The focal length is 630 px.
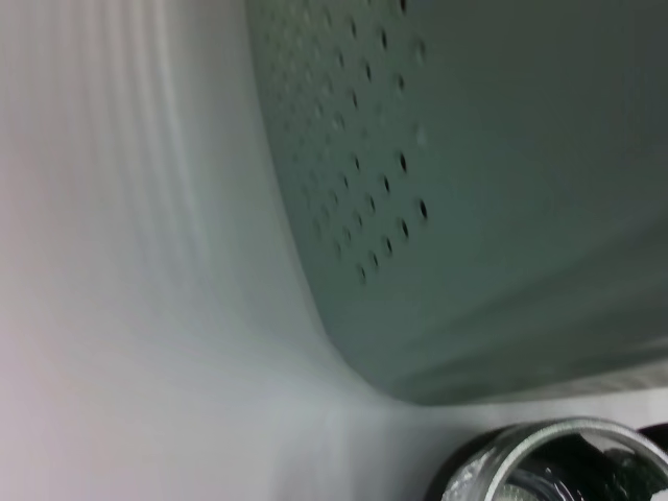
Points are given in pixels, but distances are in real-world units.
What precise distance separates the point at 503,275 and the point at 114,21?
0.182 m

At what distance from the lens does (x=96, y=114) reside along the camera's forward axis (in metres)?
0.213

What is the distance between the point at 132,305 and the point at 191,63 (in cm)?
9.2

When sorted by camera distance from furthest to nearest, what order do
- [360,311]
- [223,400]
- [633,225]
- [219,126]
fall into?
[219,126]
[223,400]
[360,311]
[633,225]

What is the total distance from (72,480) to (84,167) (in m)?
0.095

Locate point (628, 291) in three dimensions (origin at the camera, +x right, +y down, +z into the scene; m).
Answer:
(0.040, 0.005, 0.086)

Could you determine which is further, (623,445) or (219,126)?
(219,126)

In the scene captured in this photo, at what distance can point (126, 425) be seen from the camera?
0.606ft

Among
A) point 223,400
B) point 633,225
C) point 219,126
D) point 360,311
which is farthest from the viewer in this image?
point 219,126

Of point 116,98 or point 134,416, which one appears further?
point 116,98

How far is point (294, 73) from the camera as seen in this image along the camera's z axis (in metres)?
0.177

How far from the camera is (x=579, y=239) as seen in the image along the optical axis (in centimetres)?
8.5

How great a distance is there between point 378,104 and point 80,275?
114 mm

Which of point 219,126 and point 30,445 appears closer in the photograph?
point 30,445

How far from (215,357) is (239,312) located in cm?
1.6

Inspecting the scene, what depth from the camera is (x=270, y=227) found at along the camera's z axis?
217 mm

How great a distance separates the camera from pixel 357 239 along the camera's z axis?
157mm

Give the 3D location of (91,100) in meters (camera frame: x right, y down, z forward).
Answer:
(-0.079, -0.052, 0.214)

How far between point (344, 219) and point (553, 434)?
83 millimetres

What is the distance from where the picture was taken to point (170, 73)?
0.226 metres

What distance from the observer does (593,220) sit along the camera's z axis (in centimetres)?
8.2

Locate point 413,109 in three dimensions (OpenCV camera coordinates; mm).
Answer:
(16, -27, 115)

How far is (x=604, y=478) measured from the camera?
7.78 inches
